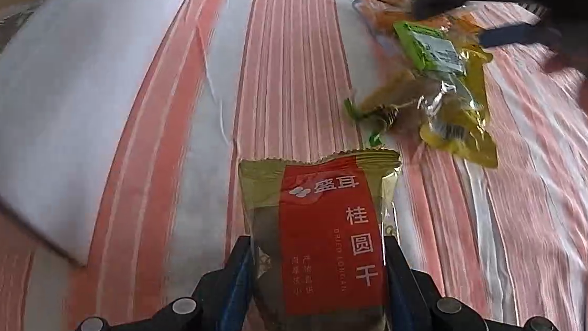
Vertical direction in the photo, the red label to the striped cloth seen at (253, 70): up.
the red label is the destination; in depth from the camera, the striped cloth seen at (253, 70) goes closer
